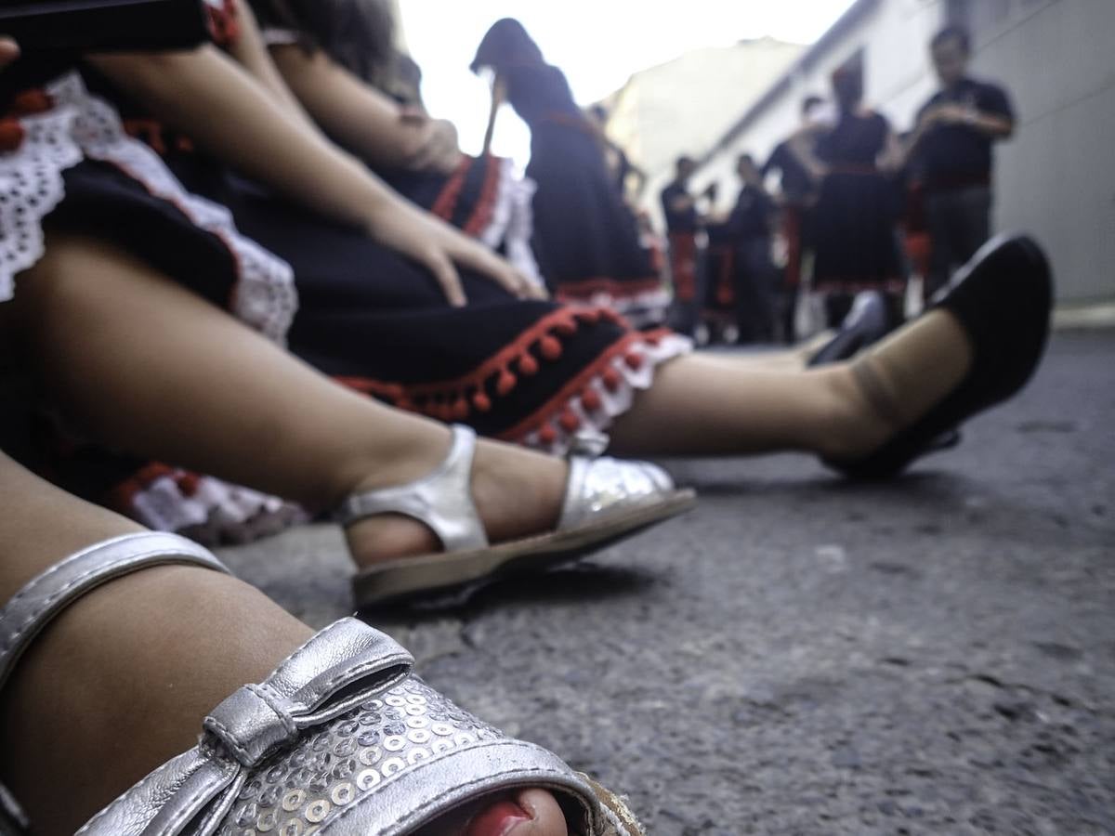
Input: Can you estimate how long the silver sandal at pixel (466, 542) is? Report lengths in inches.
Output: around 7.1in
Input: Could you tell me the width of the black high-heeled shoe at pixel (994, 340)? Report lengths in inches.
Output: I'd estimate 3.1in.
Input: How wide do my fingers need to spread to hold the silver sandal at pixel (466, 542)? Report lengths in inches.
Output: I'd estimate 3.0in.
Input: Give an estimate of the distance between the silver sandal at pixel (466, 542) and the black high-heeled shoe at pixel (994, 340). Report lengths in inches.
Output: I'd say 15.4in.
